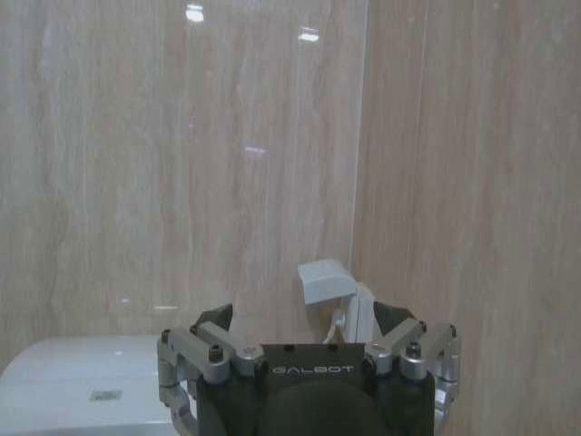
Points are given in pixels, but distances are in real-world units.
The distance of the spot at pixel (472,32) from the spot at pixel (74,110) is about 0.640 m.
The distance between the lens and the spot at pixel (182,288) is 0.604 m.
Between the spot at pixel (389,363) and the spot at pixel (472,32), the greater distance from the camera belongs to the spot at pixel (472,32).
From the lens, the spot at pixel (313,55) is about 0.592 m away.
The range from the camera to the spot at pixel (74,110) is 0.540 m.
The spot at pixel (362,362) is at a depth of 0.125 m.
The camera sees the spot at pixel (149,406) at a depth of 0.364 m.
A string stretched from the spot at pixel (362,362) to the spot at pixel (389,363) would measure 0.011 m.
